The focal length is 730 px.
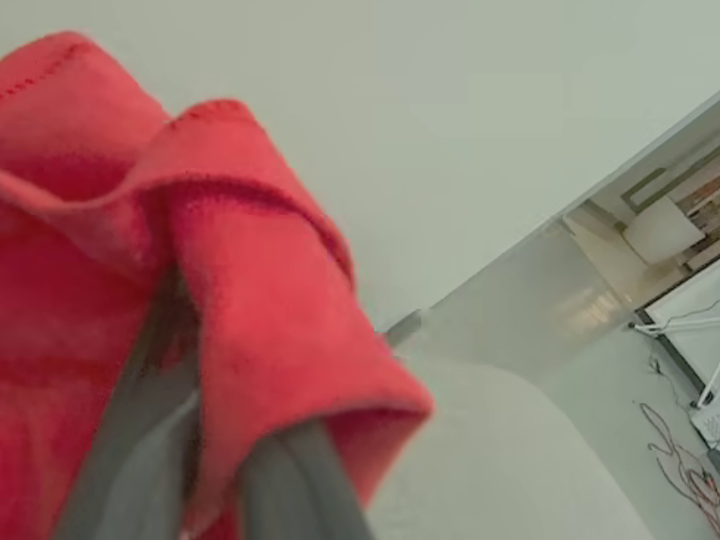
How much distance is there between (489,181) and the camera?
3.233ft

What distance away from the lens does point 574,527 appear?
2.334ft

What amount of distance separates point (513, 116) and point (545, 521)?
0.444 metres

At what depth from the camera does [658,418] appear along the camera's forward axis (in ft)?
10.178

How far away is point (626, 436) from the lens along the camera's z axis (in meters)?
2.707

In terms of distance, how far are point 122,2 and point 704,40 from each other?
2.315 ft

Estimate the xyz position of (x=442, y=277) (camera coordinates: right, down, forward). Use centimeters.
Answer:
(12.0, 1.0, 116.1)

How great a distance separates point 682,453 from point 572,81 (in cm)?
250.6

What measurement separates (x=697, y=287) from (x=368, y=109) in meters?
3.374

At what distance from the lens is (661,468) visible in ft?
9.016

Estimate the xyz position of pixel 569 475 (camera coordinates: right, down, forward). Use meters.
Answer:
(0.198, 0.201, 0.788)

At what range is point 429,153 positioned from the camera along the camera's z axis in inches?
34.39

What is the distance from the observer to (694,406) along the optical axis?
350.6cm

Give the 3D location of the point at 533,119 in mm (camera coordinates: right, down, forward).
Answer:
(198, -177, 906)

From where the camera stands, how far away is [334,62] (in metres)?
0.678

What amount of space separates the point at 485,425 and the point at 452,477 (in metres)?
0.127

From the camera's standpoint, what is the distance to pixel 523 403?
0.837 metres

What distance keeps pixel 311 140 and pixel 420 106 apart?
124 mm
